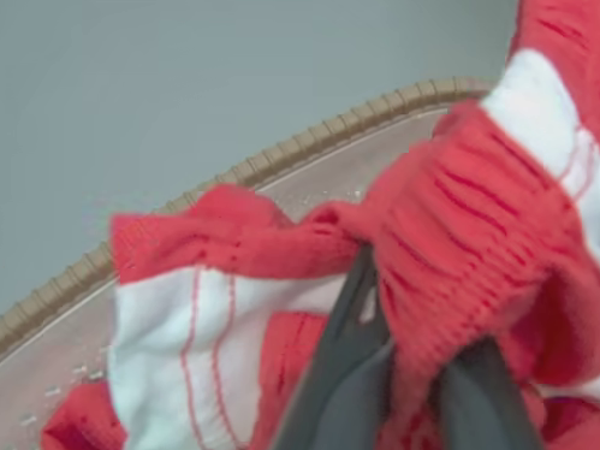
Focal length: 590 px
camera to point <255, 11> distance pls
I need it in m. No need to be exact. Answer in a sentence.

Measured from the camera, point <255, 11> is 0.44 m away.

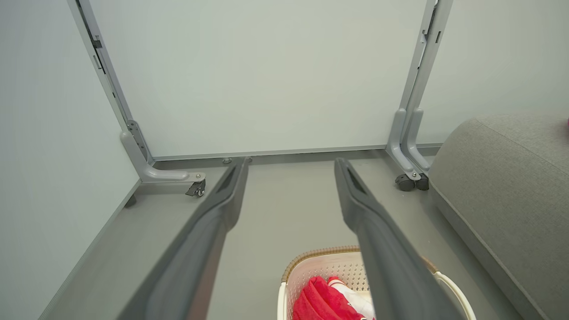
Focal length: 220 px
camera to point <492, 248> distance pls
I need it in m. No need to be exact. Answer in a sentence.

Measured from the camera, point <492, 248> is 0.45 m away.

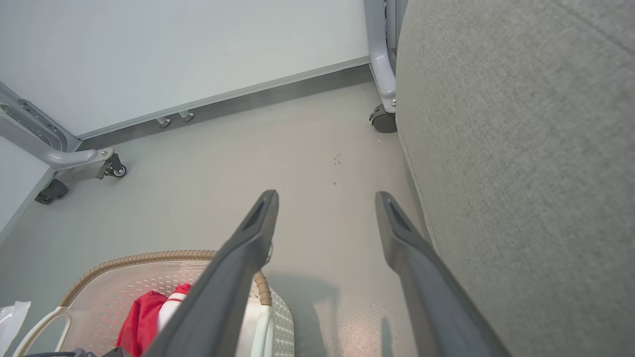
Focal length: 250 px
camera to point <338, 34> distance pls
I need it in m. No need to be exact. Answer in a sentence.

Measured from the camera, point <338, 34> is 0.55 m away.

